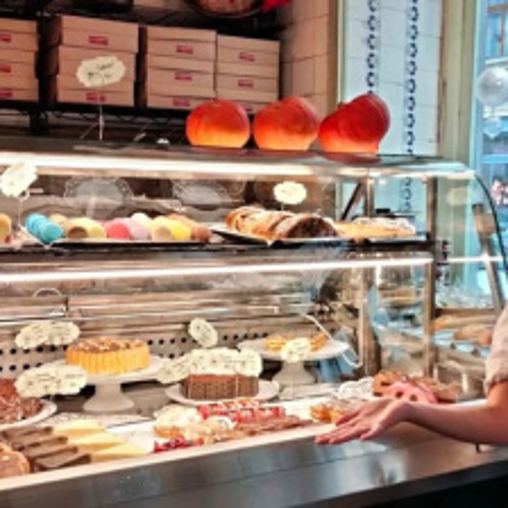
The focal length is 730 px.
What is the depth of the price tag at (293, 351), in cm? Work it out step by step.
Endpoints: (279, 350), (313, 350)
Actual span: about 13.8 cm
Span in the image = 313 - 279 = 34 px
Distance = focal length * actual span / span in the image = 730 * 13.8 / 34 = 296.3 cm
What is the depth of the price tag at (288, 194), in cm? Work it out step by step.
Endpoints: (272, 193), (307, 193)
Actual span: about 14.7 cm
Span in the image = 307 - 272 = 35 px
Distance = focal length * actual span / span in the image = 730 * 14.7 / 35 = 306.6 cm
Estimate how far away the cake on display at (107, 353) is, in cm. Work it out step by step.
Endpoints: (65, 355), (151, 355)
Actual span: about 32.4 cm
Span in the image = 151 - 65 = 86 px
Distance = focal length * actual span / span in the image = 730 * 32.4 / 86 = 275.0 cm
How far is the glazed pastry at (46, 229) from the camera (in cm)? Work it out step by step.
Endpoints: (26, 217), (61, 240)
Actual span: about 14.1 cm
Span in the image = sqrt((61 - 26)^2 + (240 - 217)^2) = 42 px
Distance = focal length * actual span / span in the image = 730 * 14.1 / 42 = 245.1 cm
